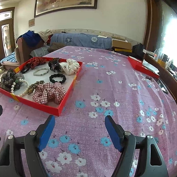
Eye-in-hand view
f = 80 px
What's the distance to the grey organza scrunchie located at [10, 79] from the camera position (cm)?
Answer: 17.5
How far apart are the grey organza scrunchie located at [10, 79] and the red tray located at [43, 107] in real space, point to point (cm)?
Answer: 16.2
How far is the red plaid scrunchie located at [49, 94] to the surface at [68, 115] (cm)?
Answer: 6.6
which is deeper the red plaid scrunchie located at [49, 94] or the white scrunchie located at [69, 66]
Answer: white scrunchie
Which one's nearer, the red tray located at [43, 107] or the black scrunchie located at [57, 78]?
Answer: red tray
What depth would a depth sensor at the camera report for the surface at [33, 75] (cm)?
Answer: 26.6
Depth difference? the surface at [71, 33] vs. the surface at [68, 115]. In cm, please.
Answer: 147.6
